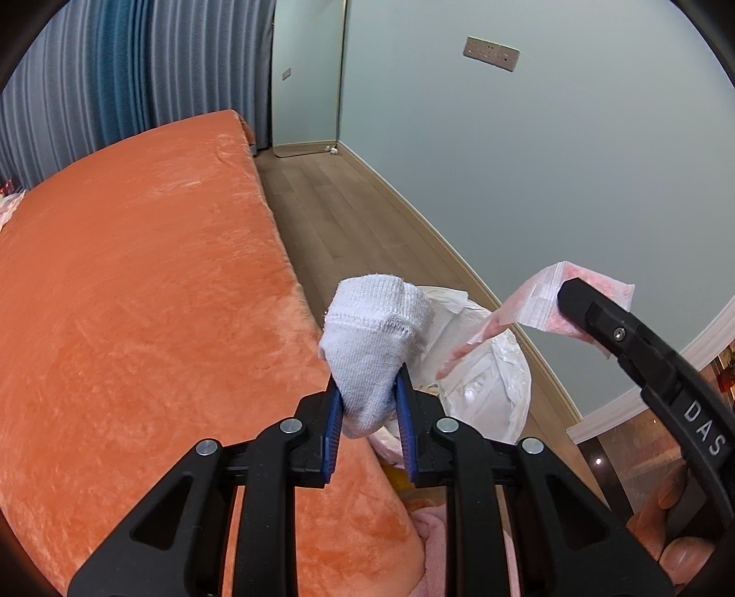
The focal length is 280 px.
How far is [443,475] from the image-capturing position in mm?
62

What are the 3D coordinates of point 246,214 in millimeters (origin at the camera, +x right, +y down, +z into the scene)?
(-247, -172, 521)

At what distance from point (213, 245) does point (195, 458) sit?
47.4cm

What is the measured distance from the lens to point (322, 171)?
5.518ft

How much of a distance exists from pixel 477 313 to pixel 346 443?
0.874 feet

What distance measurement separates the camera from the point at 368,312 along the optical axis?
0.345 feet

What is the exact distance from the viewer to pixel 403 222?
141.4cm

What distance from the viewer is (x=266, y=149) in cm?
178.3

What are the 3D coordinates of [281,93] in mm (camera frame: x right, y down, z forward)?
(-589, -1389, 1480)

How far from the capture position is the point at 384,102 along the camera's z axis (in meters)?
1.291

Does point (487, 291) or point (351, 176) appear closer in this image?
point (487, 291)

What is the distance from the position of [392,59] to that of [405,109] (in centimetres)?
33.7

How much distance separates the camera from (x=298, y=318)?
1.305 feet

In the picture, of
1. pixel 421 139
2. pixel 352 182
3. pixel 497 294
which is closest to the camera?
pixel 497 294

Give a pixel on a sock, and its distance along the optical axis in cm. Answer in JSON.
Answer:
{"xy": [375, 340], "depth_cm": 10.2}

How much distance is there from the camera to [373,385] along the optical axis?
0.334 ft

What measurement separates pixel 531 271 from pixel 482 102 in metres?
0.662

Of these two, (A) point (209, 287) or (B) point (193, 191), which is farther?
(B) point (193, 191)
